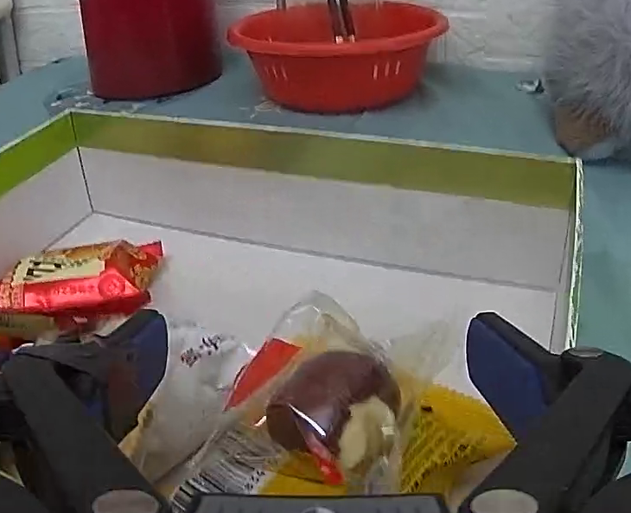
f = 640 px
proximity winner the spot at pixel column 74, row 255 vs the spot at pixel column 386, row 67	The spot at pixel column 74, row 255
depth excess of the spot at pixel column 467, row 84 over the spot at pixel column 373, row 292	242mm
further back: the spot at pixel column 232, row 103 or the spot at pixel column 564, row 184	The spot at pixel column 232, row 103
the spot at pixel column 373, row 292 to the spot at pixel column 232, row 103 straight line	303mm
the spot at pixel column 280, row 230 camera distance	326mm
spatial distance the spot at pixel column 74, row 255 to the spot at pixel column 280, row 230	104mm
